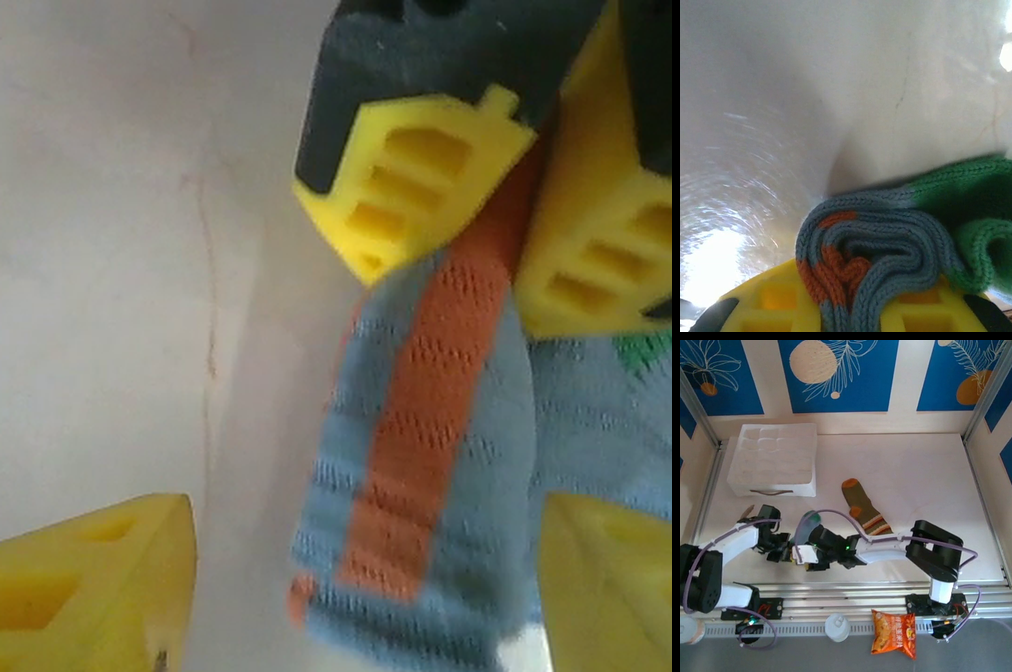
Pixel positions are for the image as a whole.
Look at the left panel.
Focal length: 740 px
Measured at the fingertips, my distance to the sock at (418, 497) is 0.8cm.
